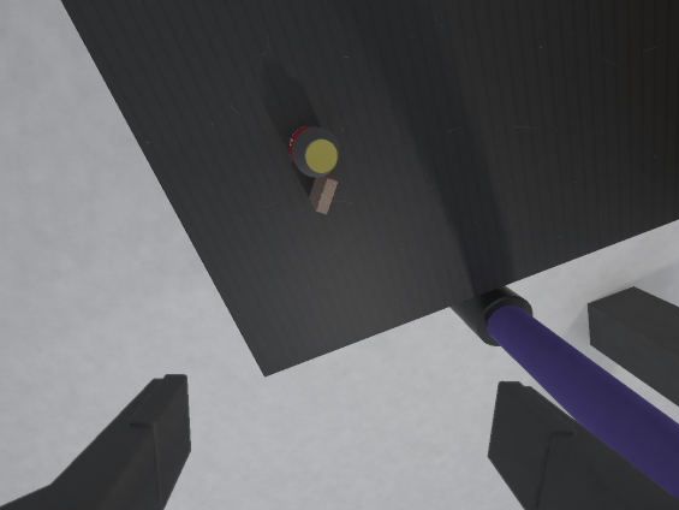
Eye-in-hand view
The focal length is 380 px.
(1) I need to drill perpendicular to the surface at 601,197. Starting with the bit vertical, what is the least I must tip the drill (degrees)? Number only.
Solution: 0
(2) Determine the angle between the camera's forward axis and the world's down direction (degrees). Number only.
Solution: 21
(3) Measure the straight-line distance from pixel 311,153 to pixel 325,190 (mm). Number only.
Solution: 72
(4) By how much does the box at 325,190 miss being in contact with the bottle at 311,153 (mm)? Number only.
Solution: 6
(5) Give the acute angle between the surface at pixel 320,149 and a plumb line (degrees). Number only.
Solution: 90
